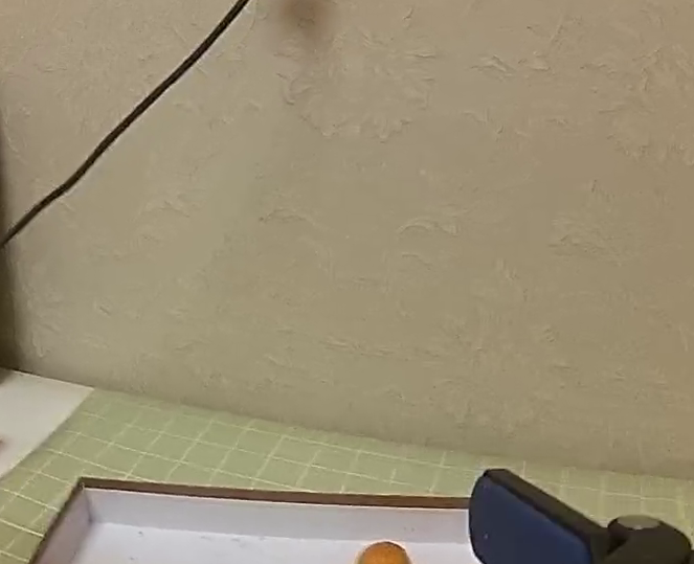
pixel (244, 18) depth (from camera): 66.6 cm.
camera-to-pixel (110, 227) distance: 77.3 cm.
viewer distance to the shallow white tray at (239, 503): 58.7 cm.
